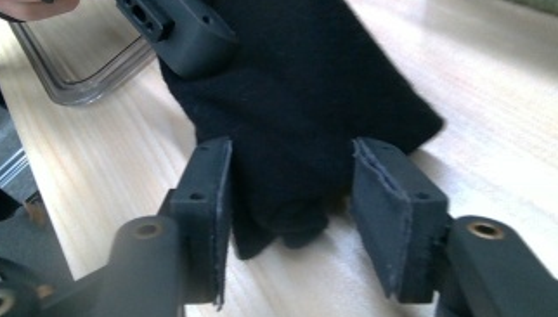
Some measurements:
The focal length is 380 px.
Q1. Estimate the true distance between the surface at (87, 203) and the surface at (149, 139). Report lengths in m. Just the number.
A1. 0.039

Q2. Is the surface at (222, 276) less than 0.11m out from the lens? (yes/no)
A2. yes

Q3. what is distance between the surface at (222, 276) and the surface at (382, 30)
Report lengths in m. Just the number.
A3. 0.127

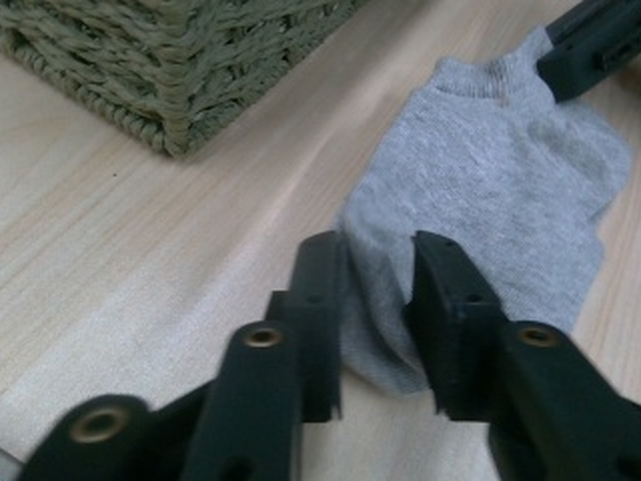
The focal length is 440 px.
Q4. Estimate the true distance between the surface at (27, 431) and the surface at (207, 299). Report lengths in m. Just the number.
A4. 0.046

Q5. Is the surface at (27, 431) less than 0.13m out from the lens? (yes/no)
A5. yes

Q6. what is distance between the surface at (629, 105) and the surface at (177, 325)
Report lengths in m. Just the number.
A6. 0.243

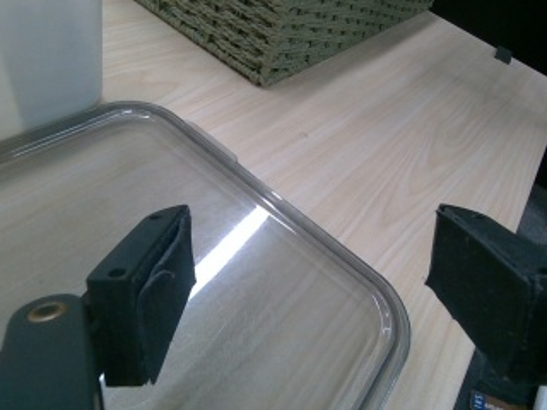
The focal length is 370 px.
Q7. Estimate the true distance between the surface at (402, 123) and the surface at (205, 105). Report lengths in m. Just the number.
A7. 0.157

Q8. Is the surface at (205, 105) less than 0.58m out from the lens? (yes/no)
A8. yes

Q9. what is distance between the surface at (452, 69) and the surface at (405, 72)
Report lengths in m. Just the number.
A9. 0.076

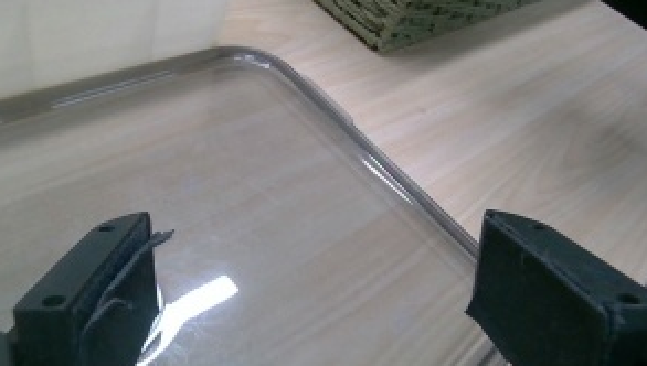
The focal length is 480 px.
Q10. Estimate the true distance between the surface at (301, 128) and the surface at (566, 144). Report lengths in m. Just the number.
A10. 0.191

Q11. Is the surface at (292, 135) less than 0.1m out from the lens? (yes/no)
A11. no

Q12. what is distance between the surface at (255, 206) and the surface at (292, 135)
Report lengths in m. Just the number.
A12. 0.053

